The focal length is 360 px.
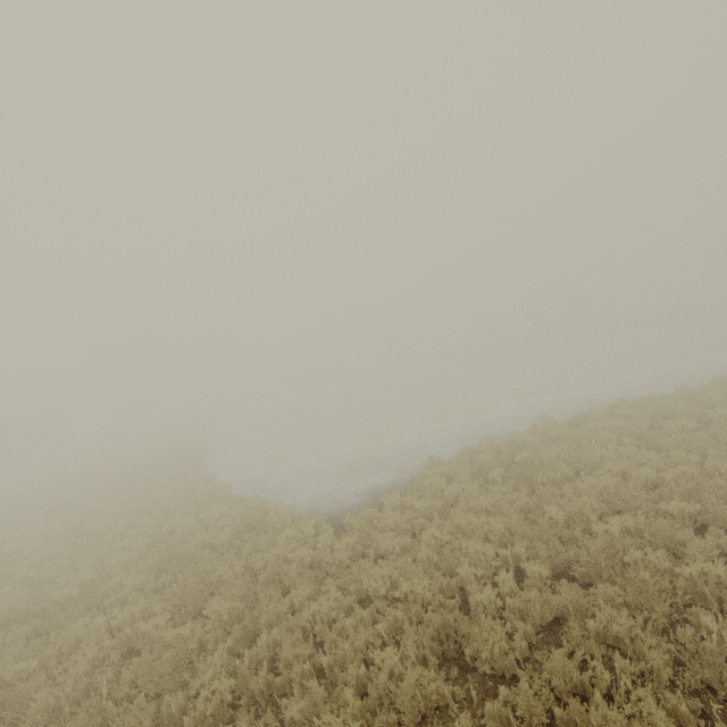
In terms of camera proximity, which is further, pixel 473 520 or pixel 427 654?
pixel 473 520

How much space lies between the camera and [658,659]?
13.1 feet

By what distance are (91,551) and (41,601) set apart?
297 cm

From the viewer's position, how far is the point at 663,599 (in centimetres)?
504

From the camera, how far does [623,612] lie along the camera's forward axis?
15.3 feet

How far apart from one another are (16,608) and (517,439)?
547 inches

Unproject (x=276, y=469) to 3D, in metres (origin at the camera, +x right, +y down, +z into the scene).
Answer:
(-4.24, 5.18, 17.72)

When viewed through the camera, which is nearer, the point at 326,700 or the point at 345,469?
the point at 326,700

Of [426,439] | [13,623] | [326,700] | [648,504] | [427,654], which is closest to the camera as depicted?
[326,700]

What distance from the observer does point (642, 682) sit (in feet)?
14.1

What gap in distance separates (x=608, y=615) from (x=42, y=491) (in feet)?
91.6

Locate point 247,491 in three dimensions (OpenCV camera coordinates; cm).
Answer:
(-480, 527, 1499)

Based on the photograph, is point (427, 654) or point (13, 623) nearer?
point (427, 654)

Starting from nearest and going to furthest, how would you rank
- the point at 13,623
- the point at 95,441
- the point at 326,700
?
the point at 326,700, the point at 13,623, the point at 95,441

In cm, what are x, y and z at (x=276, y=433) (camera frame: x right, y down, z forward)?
(-682, 549, 2855)

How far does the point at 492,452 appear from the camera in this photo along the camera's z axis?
463 inches

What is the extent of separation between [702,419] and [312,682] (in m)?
12.5

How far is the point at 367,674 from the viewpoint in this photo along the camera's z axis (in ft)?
16.4

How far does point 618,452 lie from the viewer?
9.87 meters
